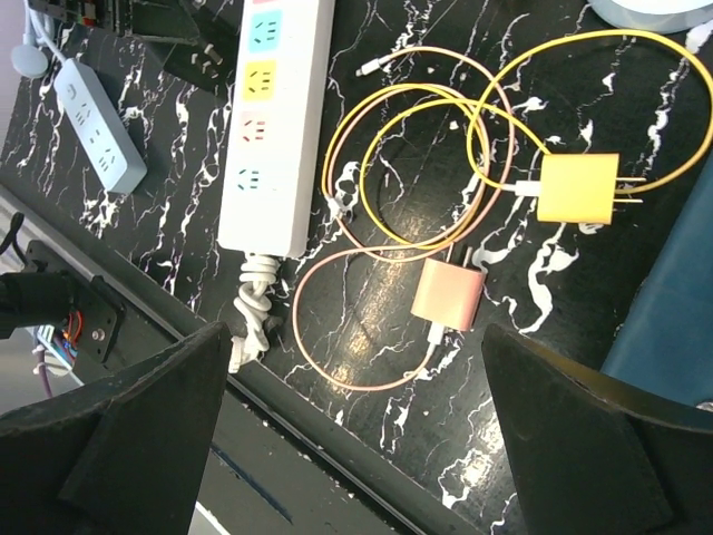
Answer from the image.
* **point (690, 45) distance from lens (m):** 0.262
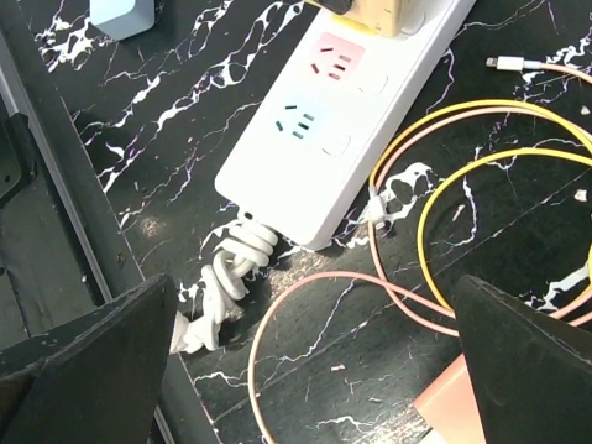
* **point (351, 170) distance from lens (m):** 0.274
